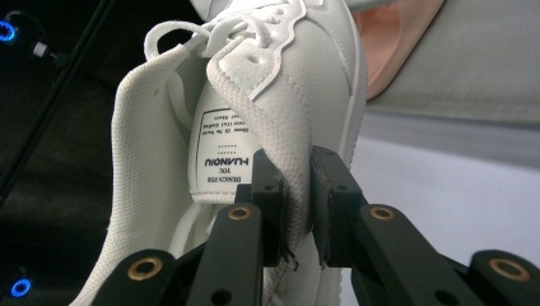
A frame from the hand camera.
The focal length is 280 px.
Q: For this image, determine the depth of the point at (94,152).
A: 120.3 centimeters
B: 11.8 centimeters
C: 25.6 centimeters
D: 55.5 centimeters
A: A
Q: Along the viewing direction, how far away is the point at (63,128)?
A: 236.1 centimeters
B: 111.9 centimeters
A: B
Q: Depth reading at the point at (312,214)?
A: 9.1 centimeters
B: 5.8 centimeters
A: A
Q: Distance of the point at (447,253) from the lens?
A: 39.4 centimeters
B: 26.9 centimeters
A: B
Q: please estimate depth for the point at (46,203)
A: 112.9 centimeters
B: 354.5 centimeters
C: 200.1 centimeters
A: A
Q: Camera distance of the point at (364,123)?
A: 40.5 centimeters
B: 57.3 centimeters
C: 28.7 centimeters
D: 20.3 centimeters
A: A
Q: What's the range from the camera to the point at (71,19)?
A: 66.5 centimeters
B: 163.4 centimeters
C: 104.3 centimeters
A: C
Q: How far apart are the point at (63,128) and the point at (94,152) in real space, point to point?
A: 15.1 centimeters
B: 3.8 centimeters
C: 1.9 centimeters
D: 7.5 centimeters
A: A
